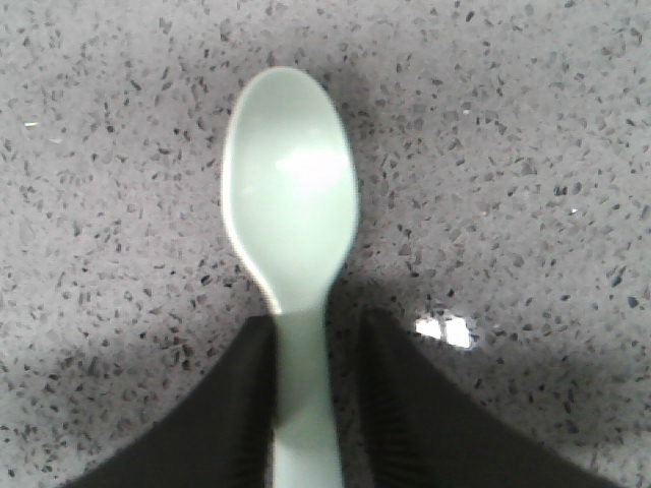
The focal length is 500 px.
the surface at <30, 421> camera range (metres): 0.139
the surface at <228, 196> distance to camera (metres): 0.127
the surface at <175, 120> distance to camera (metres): 0.140
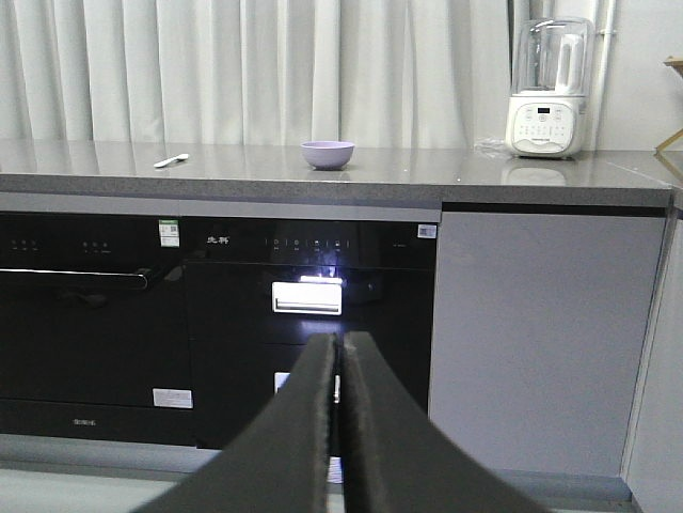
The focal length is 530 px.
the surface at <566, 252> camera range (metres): 1.144
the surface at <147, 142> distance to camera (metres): 1.810
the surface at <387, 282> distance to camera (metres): 1.213
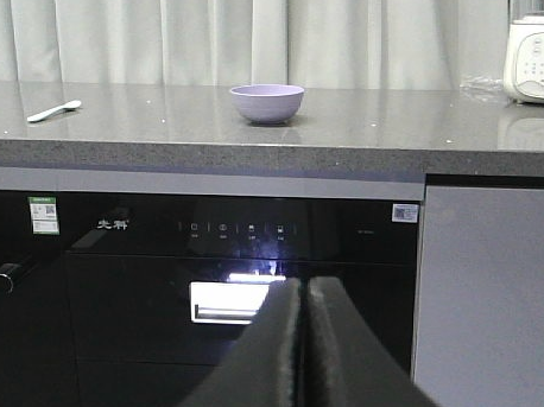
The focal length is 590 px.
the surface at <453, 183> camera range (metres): 0.858
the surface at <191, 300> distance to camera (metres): 0.982
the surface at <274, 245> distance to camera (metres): 0.941
